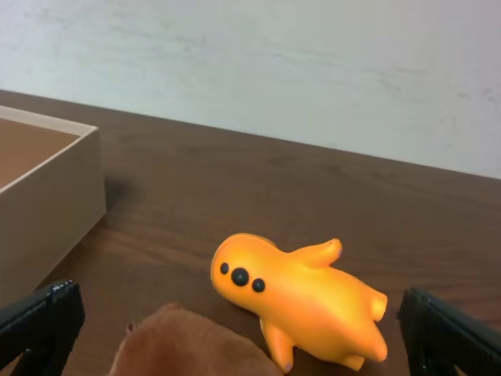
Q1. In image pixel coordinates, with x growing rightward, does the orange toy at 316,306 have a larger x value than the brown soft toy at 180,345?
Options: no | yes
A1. yes

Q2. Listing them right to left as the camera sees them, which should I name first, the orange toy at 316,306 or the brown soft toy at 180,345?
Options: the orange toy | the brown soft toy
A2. the orange toy

